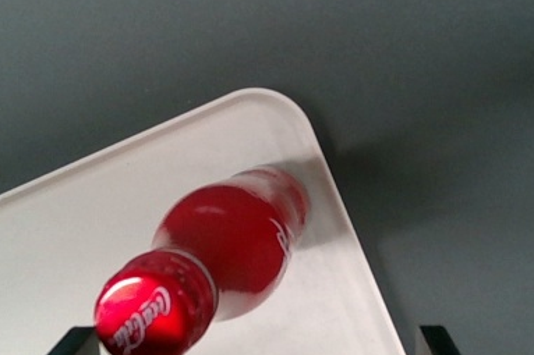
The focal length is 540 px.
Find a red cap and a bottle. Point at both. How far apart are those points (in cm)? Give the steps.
Red cap: pixel (155, 308), depth ≈ 13.5 cm
Bottle: pixel (216, 259), depth ≈ 17.3 cm
Offset across the image ≈ 1.2 cm
Depth offset = 17.3 - 13.5 = 3.8 cm
Distance = sqrt(offset across the image^2 + depth offset^2) = sqrt(1.2^2 + 3.8^2) = 4.0 cm
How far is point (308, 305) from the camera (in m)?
0.313
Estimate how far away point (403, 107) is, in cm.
30.4
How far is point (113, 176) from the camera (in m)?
0.322
